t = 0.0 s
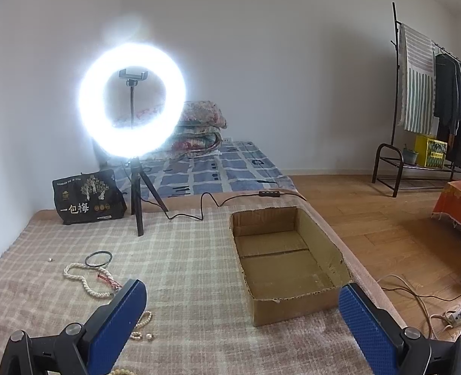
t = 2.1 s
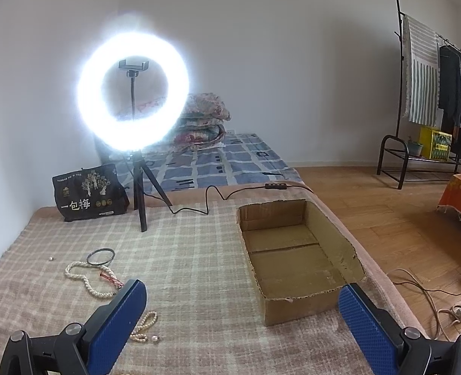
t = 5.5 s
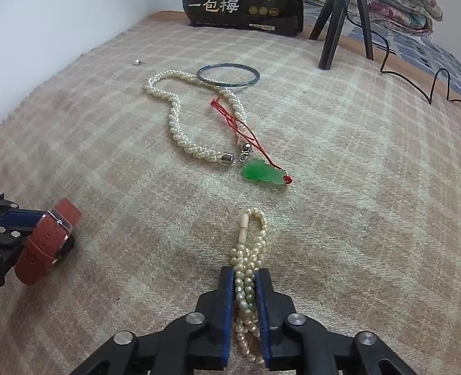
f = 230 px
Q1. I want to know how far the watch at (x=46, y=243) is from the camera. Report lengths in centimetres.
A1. 10.0

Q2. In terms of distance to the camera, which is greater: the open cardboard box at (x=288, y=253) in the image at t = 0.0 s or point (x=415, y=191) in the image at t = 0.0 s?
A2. point (x=415, y=191) in the image at t = 0.0 s

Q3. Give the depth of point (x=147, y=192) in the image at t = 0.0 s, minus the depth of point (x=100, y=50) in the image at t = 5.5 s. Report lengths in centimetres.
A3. 49.3

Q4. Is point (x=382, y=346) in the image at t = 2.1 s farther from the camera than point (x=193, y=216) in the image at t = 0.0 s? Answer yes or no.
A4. no

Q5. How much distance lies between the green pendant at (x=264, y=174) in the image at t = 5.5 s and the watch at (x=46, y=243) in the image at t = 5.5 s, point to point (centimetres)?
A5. 14.4

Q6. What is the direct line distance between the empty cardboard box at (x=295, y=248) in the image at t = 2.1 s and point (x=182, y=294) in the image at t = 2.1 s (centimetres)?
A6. 23.6

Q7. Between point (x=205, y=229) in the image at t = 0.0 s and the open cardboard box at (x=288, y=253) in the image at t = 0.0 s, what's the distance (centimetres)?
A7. 21.7

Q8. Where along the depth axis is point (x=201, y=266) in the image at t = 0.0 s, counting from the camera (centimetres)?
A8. 44.3

